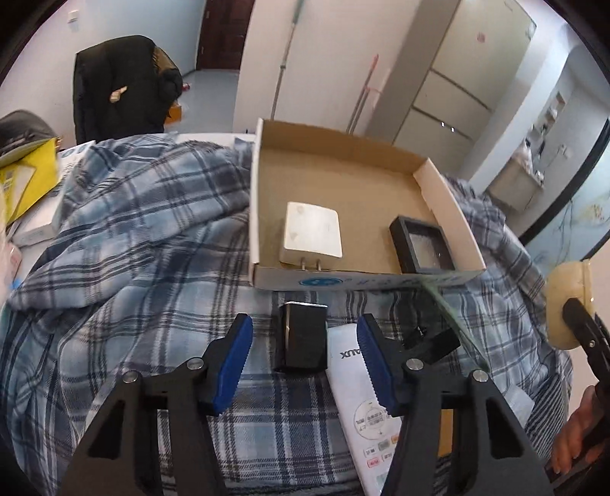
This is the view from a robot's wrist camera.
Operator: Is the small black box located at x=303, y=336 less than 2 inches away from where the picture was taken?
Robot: No
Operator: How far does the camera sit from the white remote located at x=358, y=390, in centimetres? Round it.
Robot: Approx. 13 centimetres
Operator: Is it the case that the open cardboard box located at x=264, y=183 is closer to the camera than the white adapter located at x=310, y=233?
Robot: No
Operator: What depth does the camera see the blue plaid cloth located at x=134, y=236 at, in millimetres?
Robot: Approx. 148 millimetres
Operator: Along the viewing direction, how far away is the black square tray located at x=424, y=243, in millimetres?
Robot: Approx. 237 millimetres
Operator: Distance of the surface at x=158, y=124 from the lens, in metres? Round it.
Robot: Approx. 0.97 metres
